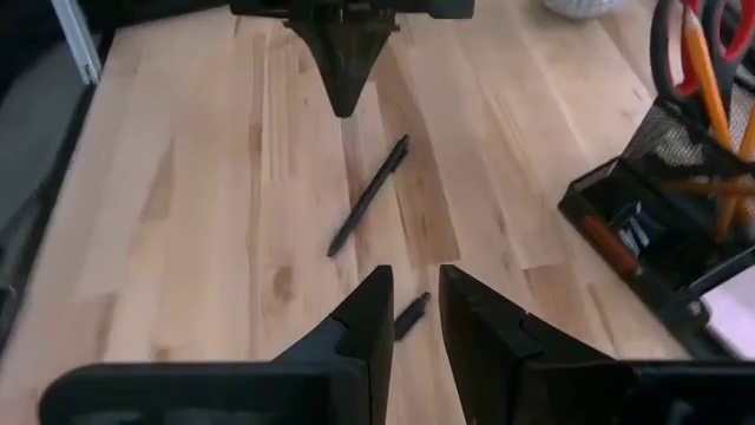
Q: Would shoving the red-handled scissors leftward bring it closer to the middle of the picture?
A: yes
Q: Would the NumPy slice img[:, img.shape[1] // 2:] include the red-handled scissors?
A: yes
